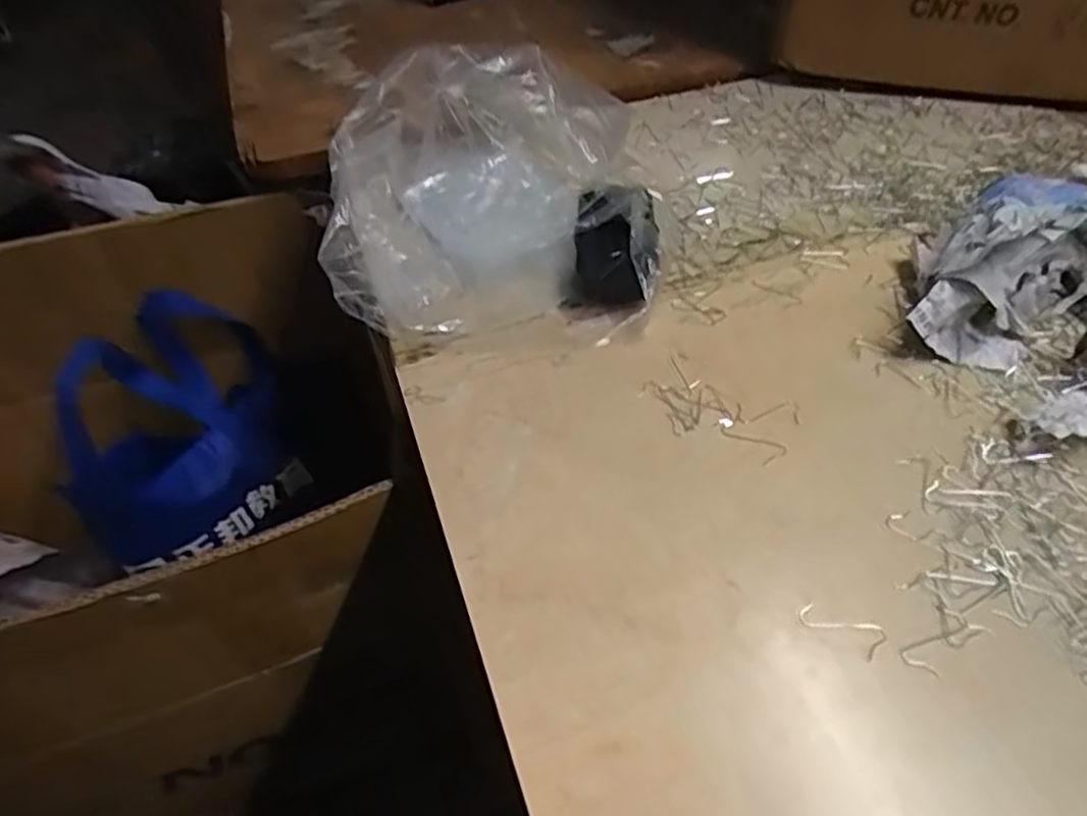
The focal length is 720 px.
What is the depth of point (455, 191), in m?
0.46
